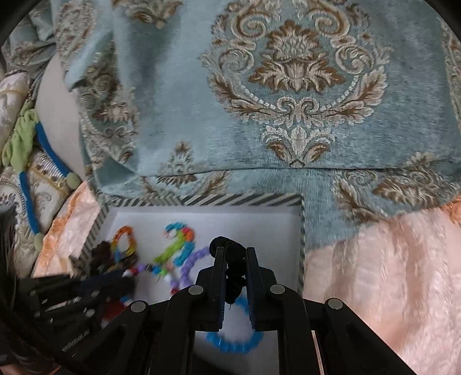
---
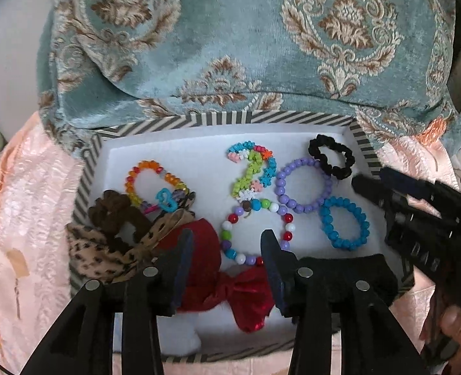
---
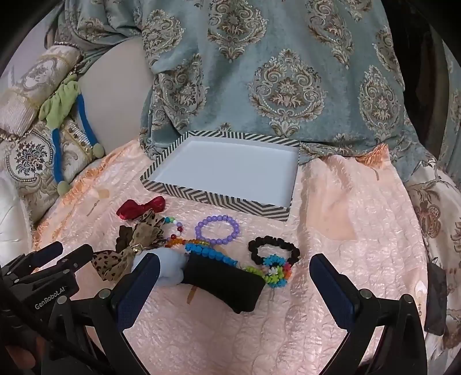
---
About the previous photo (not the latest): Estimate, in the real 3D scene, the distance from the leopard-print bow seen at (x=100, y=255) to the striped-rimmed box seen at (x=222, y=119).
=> The actual distance between the leopard-print bow seen at (x=100, y=255) and the striped-rimmed box seen at (x=222, y=119) is close to 7.0 in.
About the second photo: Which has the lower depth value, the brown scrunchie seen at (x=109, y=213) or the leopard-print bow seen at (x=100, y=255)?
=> Between the brown scrunchie seen at (x=109, y=213) and the leopard-print bow seen at (x=100, y=255), the one closer to the camera is the leopard-print bow.
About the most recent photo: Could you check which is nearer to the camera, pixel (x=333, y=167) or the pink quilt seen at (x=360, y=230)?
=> Checking pixel (x=333, y=167) against the pink quilt seen at (x=360, y=230), the one with less depth is the pink quilt seen at (x=360, y=230).
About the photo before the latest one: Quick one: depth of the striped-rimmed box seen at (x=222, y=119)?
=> The striped-rimmed box seen at (x=222, y=119) appears at a camera distance of 8.2 in.
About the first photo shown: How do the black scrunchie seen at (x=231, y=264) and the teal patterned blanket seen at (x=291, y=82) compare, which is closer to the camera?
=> Of the black scrunchie seen at (x=231, y=264) and the teal patterned blanket seen at (x=291, y=82), the camera is closer to the black scrunchie.
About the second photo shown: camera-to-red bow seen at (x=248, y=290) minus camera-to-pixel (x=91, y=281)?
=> Along the optical axis, the red bow seen at (x=248, y=290) is offset behind pixel (x=91, y=281) by 3.1 in.
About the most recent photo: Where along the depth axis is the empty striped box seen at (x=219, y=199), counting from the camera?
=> The camera is separated from the empty striped box seen at (x=219, y=199) by 12.1 in.
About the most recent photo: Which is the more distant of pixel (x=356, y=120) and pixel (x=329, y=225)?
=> When pixel (x=356, y=120) and pixel (x=329, y=225) are compared by camera distance, the farther is pixel (x=356, y=120).
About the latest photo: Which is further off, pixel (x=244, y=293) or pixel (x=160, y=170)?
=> Of pixel (x=244, y=293) and pixel (x=160, y=170), the one sitting further away is pixel (x=160, y=170).
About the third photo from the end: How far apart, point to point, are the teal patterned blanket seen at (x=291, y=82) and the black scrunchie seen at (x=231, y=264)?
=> The actual distance between the teal patterned blanket seen at (x=291, y=82) and the black scrunchie seen at (x=231, y=264) is close to 7.3 in.
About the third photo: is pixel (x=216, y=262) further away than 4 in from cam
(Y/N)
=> Y
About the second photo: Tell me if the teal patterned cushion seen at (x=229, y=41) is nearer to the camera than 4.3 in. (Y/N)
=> N
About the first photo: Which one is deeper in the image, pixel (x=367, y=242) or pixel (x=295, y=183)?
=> Looking at pixel (x=295, y=183) and pixel (x=367, y=242), the one further back is pixel (x=295, y=183).
